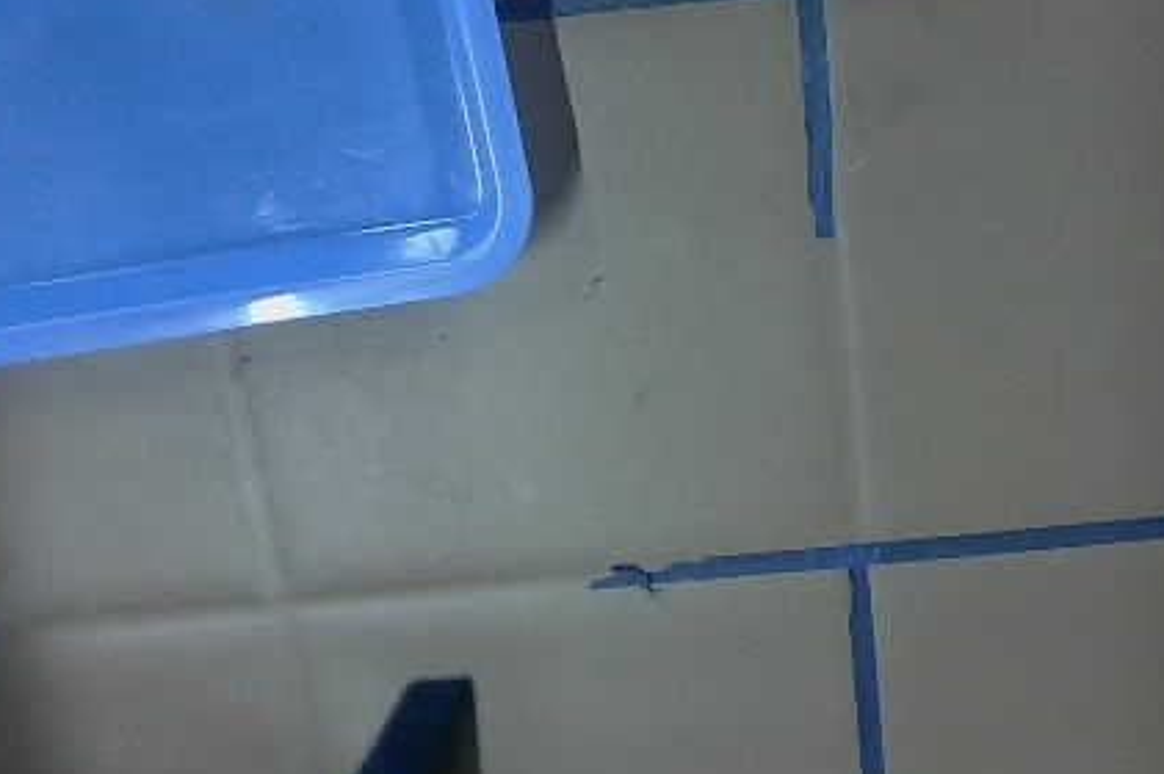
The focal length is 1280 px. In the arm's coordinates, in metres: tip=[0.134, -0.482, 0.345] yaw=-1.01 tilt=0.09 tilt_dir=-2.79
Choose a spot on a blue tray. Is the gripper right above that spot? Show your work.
Blue tray: at (192, 78)
Where the gripper would land: (815, 224)
Offset right in the image ≈ -0.238 m
Offset up in the image ≈ 0.062 m
Image right, in the arm's axes = (cos(yaw), sin(yaw)) = (cos(-1.01), sin(-1.01)) = (0.532, -0.847)
Image up, in the arm's axes = (-sin(yaw), cos(yaw)) = (0.847, 0.532)
Move = offset right * image right + offset up * image up = -0.238 * (0.532, -0.847) + 0.062 * (0.847, 0.532) = (-0.074, 0.235) m
Target = tip + move = (0.134, -0.482) + (-0.074, 0.235) = (0.060, -0.247) m
Distance to move = sqrt((-0.074)^2 + 0.235^2) = 0.246 m
Lined up (within 0.02 m)? 0.246 >= 0.02, so no
